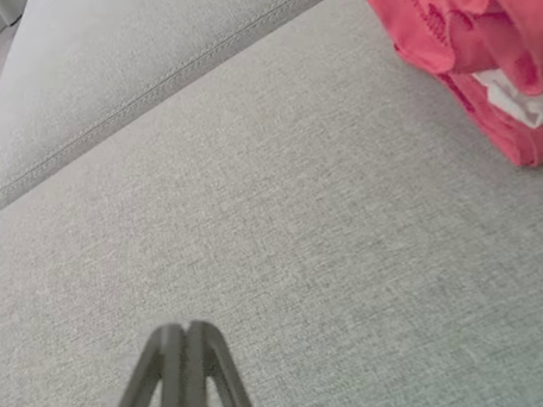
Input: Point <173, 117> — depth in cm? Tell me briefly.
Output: About 39.5 cm from the camera.
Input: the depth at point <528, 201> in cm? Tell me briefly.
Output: 20.7 cm.
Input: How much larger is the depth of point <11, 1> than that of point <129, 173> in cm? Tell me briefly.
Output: About 303.1 cm.
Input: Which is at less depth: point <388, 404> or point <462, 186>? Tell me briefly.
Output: Point <388, 404>, it seems.
